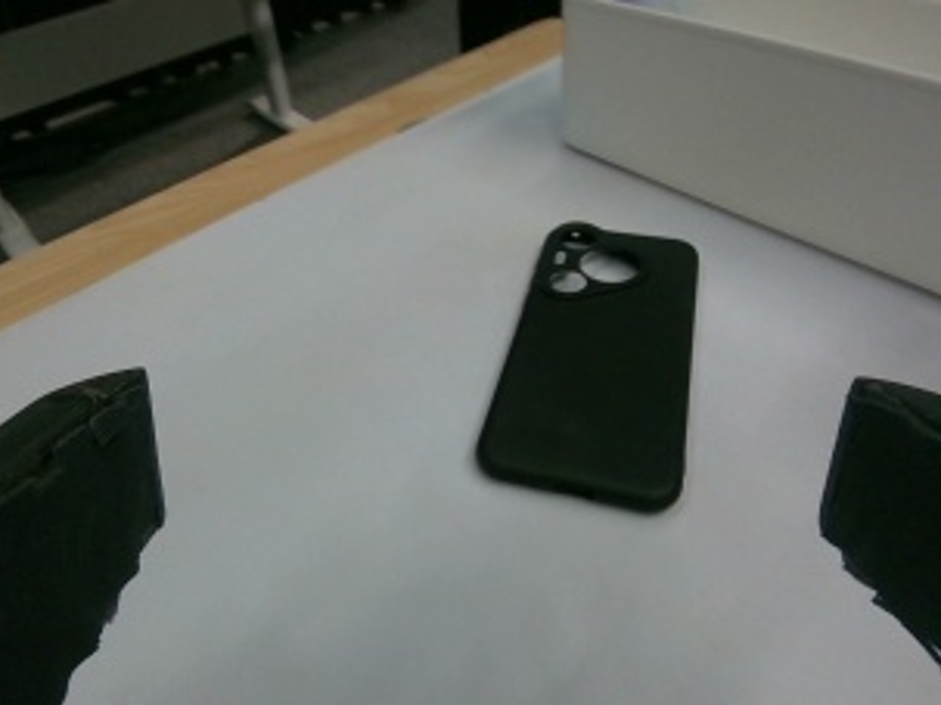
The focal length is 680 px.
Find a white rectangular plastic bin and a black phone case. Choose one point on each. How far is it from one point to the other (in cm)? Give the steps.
White rectangular plastic bin: pixel (864, 119), depth ≈ 29.2 cm
Black phone case: pixel (585, 427), depth ≈ 26.6 cm
Difference across the image ≈ 18.4 cm
Depth difference = 29.2 - 26.6 = 2.6 cm
Distance = √(difference across the image² + depth difference²) = √(18.4² + 2.6²) = 18.6 cm
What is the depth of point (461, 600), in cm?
22.9
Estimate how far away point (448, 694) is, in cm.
20.9
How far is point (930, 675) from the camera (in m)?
0.203
